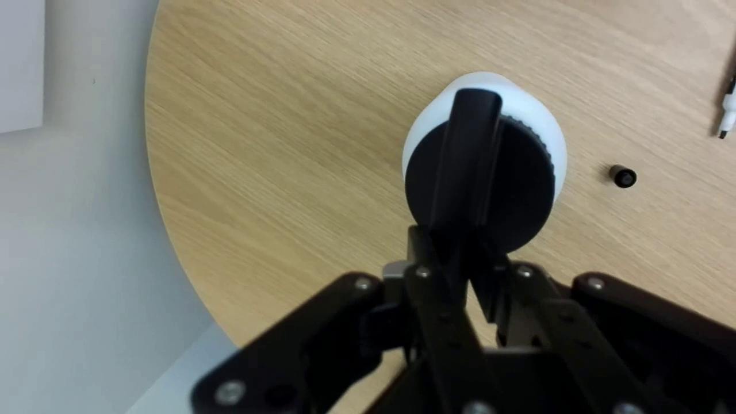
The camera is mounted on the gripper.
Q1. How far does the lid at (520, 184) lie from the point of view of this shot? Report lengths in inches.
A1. approx. 7.6 in

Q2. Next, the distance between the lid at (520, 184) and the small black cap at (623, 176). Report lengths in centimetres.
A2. approx. 24.2 cm

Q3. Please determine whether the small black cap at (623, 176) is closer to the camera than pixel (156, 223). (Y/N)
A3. Y

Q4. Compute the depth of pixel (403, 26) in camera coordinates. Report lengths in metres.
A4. approx. 0.399 m

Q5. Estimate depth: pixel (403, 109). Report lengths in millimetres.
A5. approx. 425 mm

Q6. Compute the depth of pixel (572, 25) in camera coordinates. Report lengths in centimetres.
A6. approx. 36.9 cm

